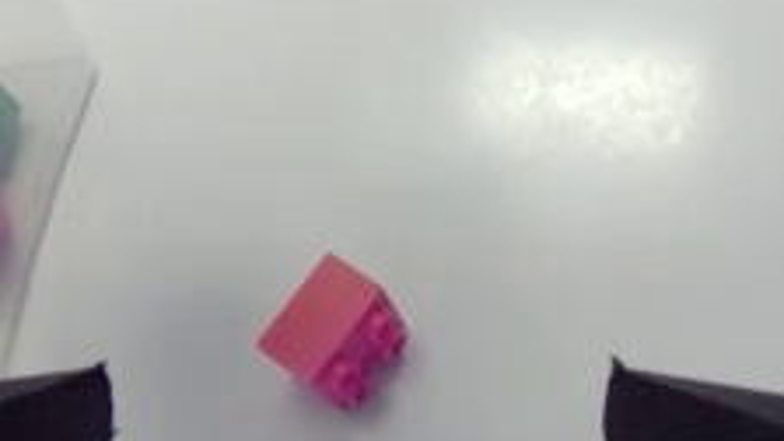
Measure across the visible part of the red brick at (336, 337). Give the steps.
Actual size ≈ 3.1 cm
Edges: (302, 382), (377, 285)
Size in pixels = √((377 − 302)² + (382 − 285)²) = 123 px
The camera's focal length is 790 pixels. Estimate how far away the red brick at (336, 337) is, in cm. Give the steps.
Distance = focal length × actual size / size in pixels = 790 × 3.1 / 123 = 19.9 cm
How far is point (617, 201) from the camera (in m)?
0.230
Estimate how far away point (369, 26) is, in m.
0.283
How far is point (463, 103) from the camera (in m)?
0.259
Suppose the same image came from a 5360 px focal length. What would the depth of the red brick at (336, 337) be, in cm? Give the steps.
Distance = focal length × actual size / size in pixels = 5360 × 3.1 / 123 = 135.1 cm
